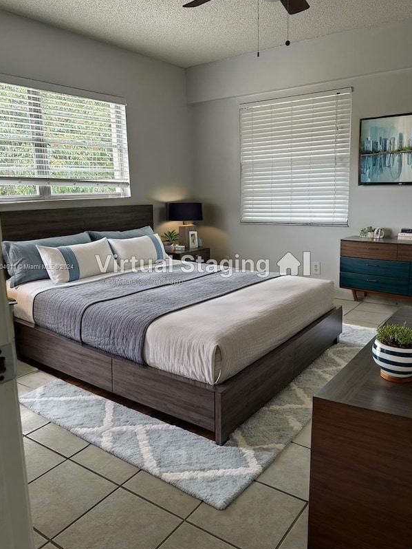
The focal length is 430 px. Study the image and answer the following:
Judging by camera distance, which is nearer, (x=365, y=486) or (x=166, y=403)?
(x=365, y=486)

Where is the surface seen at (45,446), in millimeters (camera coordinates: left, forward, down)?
(889, 2390, 948)

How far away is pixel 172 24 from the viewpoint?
4.27 m

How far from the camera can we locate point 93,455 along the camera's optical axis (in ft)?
7.54

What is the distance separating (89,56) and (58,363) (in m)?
3.33

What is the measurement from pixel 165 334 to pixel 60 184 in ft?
8.73

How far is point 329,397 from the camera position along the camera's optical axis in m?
1.50

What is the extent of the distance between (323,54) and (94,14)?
2498mm

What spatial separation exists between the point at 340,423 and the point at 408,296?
134 inches

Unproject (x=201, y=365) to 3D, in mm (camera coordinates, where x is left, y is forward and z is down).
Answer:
(26, 2354, 496)

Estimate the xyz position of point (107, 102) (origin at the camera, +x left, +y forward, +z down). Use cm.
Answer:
(111, 484, -195)

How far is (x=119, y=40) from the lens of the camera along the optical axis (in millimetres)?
4680

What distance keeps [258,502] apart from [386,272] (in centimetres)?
325

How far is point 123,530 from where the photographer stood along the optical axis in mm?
1806

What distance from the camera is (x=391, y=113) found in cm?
458

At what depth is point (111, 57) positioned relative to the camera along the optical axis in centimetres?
485

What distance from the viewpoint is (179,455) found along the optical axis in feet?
7.40

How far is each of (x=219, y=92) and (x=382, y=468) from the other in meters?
5.24

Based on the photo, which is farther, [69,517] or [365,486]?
[69,517]

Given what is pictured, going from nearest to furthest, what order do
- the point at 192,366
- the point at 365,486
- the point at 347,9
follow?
the point at 365,486 → the point at 192,366 → the point at 347,9

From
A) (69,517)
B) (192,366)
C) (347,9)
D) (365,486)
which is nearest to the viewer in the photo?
(365,486)

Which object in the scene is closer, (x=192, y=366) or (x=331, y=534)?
(x=331, y=534)

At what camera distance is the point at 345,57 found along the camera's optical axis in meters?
4.67
